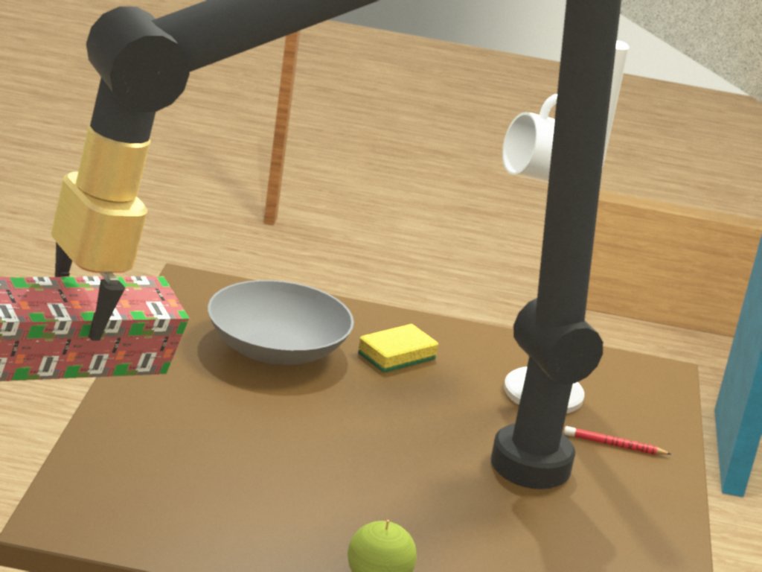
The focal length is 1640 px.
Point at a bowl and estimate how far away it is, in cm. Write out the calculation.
Position in the image: (280, 321)
Endpoints: (210, 317), (351, 328)
Apparent size = √((351 - 210)² + (328 - 317)²) = 141 px
Physical size ≈ 17.7 cm
Distance from the camera = focal length × physical size / apparent size = 1640 × 17.7 / 141 = 205.9 cm
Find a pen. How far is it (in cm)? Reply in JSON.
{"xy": [614, 441], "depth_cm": 196.5}
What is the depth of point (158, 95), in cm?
143.8
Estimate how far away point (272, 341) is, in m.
2.074
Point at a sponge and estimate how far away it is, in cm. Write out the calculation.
Position in the image: (397, 348)
Endpoints: (363, 356), (432, 339)
Apparent size = √((432 - 363)² + (356 - 339)²) = 71 px
Physical size ≈ 9.2 cm
Distance from the camera = focal length × physical size / apparent size = 1640 × 9.2 / 71 = 212.5 cm
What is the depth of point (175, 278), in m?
2.200
